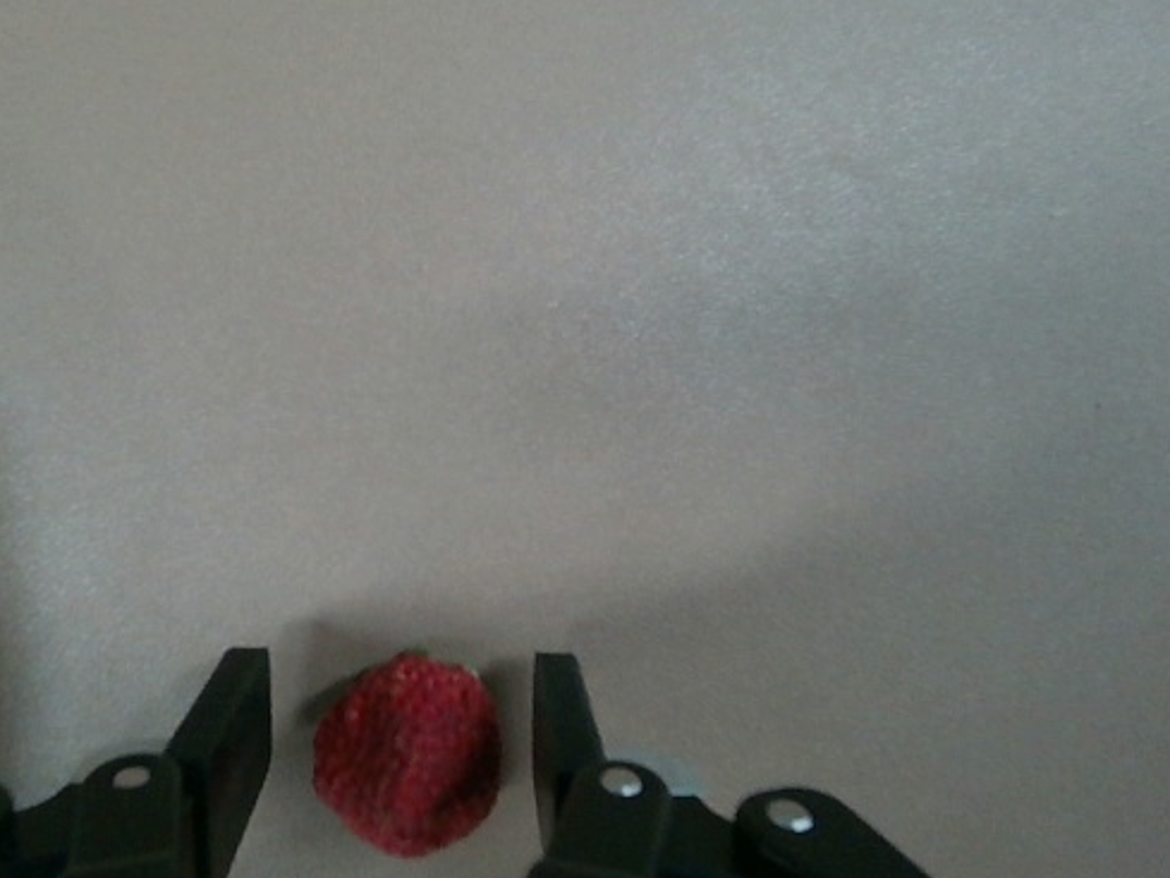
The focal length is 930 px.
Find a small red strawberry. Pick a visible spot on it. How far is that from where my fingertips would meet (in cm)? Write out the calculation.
Where the fingertips would meet: at (399, 736), depth ≈ 16.4 cm
Small red strawberry: at (410, 747), depth ≈ 15.1 cm
Forward = object depth − fingertip depth = 15.1 − 16.4 = -1.3 cm
Right of the fingertips ≈ 0.3 cm
Down from the fingertips ≈ -0.3 cm
Total distance = √(forward² + right² + down²) = √((-1.3)² + 0.3² + (-0.3)²) = 1.4 cm
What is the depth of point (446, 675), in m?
0.158
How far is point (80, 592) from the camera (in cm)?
16.7
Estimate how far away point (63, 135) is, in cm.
17.5
